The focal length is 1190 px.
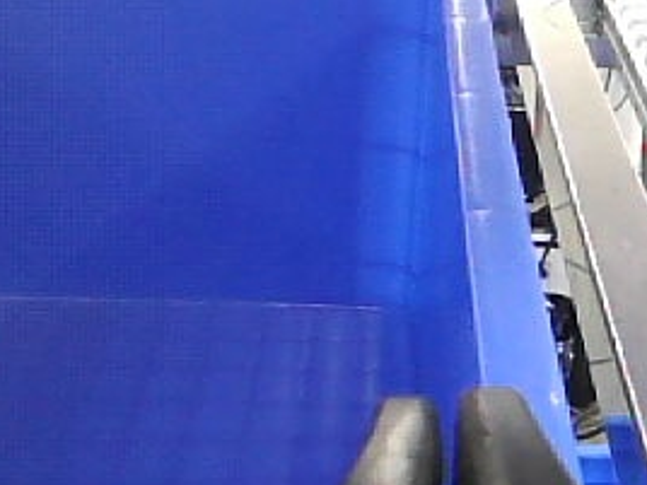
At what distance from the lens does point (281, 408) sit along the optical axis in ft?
1.48

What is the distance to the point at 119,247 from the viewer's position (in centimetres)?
51.0

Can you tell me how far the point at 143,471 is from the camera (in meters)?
0.42

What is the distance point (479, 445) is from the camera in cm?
10.5

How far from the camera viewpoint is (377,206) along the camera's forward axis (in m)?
0.49

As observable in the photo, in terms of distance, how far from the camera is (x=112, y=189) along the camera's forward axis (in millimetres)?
496

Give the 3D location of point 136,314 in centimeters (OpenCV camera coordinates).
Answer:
(-7.7, 3.0, 50.9)

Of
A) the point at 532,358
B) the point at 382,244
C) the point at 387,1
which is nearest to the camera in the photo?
the point at 532,358

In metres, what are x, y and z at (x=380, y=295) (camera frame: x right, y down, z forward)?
(0.024, 0.022, 0.504)

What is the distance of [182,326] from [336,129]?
0.344 feet

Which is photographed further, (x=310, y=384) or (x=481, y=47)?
(x=310, y=384)

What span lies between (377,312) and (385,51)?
11.3 cm

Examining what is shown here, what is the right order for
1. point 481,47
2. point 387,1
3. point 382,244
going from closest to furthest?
1. point 481,47
2. point 387,1
3. point 382,244

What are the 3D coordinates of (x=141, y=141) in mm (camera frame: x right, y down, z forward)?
(-73, -41, 485)

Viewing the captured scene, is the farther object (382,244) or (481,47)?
(382,244)

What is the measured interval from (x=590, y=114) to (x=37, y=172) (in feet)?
1.11

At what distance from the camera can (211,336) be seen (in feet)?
1.63

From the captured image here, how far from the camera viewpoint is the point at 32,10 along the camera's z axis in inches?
18.10

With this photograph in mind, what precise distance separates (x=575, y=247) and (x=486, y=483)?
48.1 cm

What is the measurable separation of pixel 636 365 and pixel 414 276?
0.10 meters

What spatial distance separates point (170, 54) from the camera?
466 millimetres

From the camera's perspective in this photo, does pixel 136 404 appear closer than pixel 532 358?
No

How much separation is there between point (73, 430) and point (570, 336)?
0.22m
